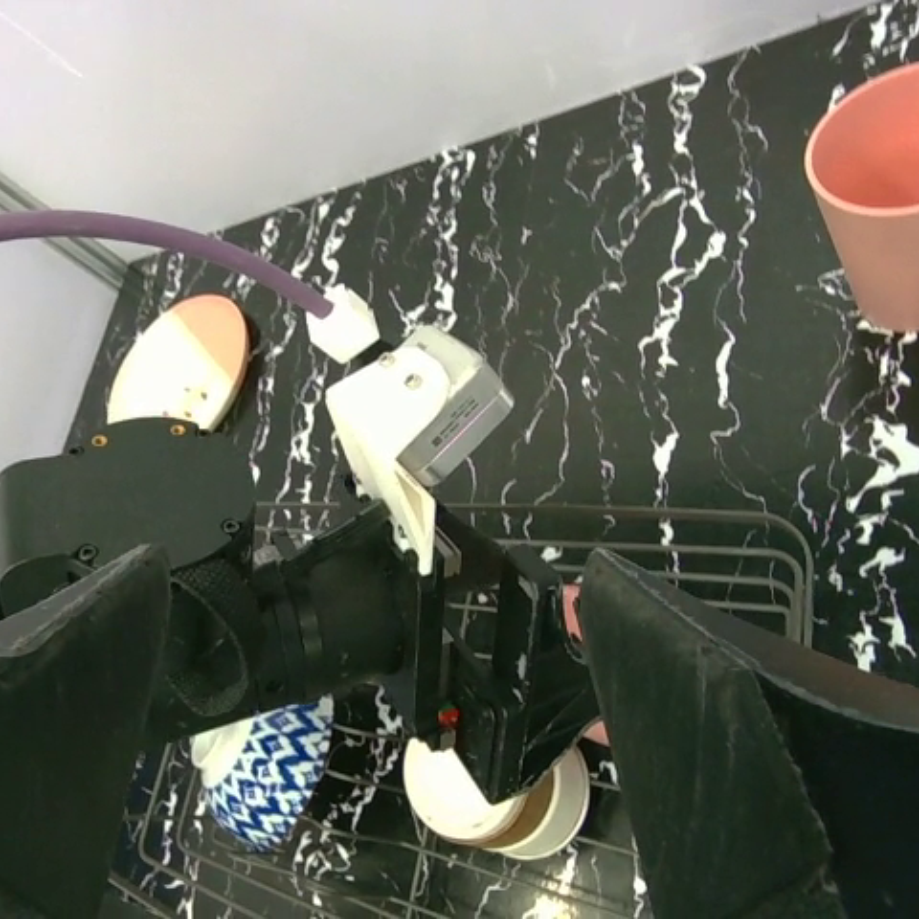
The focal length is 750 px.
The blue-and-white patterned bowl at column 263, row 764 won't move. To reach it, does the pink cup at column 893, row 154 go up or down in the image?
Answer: down
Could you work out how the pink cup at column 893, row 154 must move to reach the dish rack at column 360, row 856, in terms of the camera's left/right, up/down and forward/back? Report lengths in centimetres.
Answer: 28.3 to the left, 42.3 down, 10.2 forward
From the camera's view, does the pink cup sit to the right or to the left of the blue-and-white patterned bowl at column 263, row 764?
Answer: right
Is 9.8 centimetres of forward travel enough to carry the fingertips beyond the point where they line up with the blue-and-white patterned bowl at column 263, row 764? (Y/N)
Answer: Y
